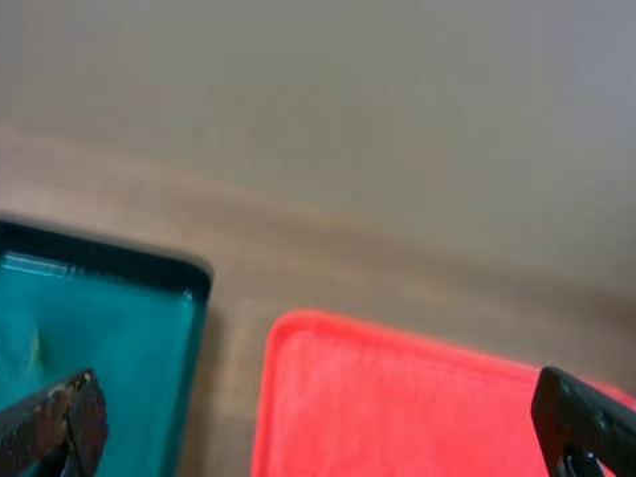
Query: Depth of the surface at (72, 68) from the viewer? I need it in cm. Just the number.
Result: 52.5
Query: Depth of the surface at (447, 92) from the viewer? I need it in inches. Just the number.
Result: 22.3
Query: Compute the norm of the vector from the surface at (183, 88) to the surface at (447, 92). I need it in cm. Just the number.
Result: 34.1
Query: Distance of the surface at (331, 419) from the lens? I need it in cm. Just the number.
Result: 31.4
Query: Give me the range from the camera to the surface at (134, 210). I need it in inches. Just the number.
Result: 18.5
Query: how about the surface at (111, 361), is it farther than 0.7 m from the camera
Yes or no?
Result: No
